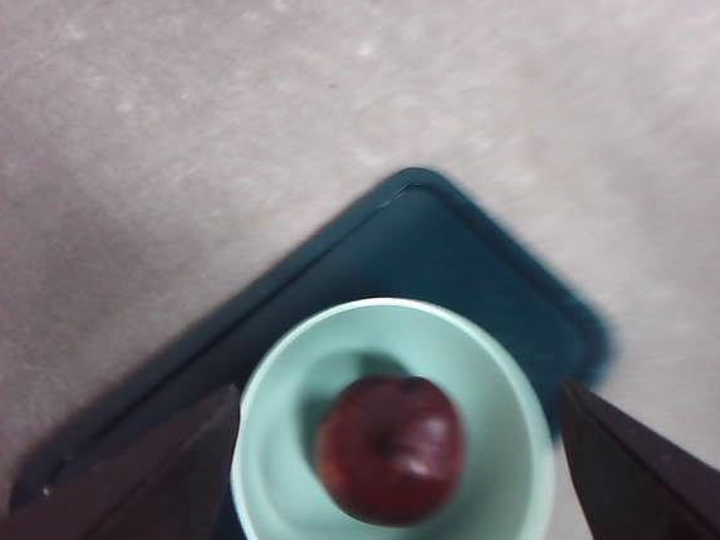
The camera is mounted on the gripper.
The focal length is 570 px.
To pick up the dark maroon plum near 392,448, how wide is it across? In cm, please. 6.3 cm
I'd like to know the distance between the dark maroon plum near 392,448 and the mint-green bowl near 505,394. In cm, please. 5.7 cm
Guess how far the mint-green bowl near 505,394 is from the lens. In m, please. 0.253 m
